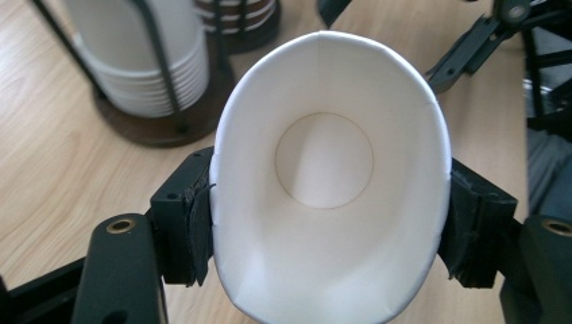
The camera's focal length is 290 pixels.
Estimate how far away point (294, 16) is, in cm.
29.2
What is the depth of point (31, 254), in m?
0.17
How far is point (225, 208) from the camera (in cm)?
8.5
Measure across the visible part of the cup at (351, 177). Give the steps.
Real size ≈ 6.4 cm
Edges: (209, 174), (449, 180)
Apparent size = √((449 − 209)² + (180 − 174)²) = 240 px
